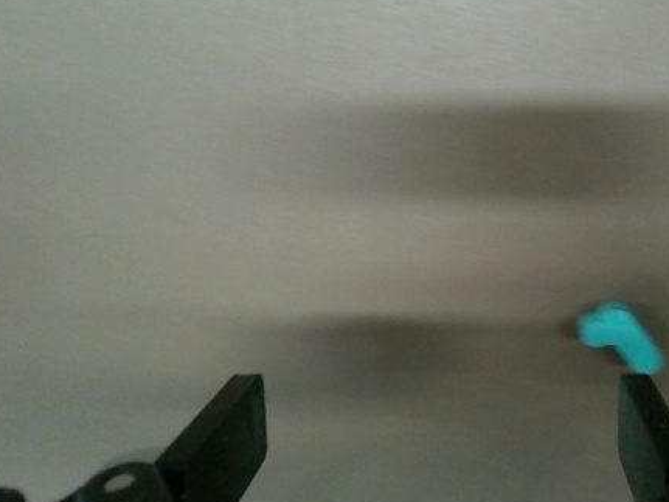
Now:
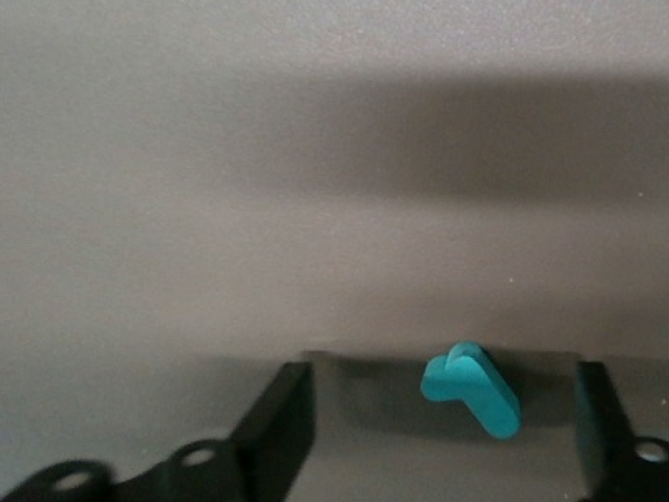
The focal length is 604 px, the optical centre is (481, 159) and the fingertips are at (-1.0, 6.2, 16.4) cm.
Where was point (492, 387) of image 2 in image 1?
[643, 335]
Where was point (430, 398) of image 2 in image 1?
[591, 344]
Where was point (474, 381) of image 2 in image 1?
[628, 330]
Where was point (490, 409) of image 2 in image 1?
[641, 351]
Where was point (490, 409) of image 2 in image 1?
[641, 351]
